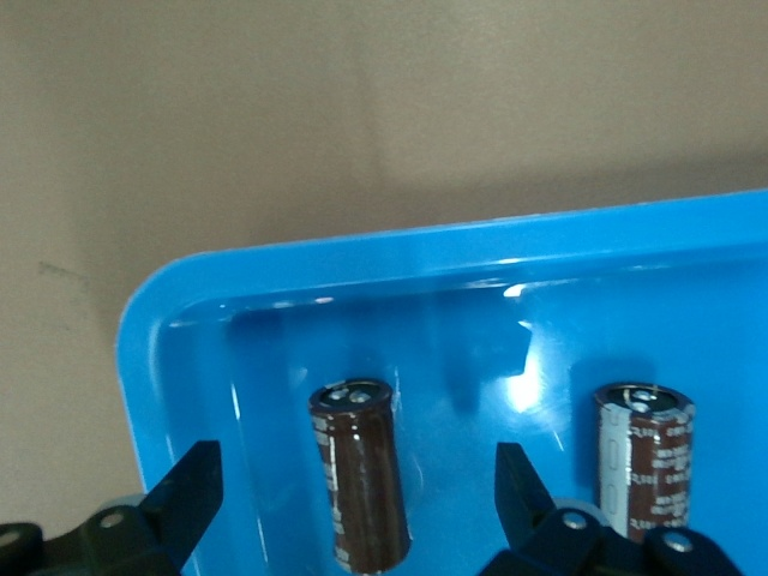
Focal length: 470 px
1. Find: distance between gripper tips and the capacitor. Use cm.
About 1.4 centimeters
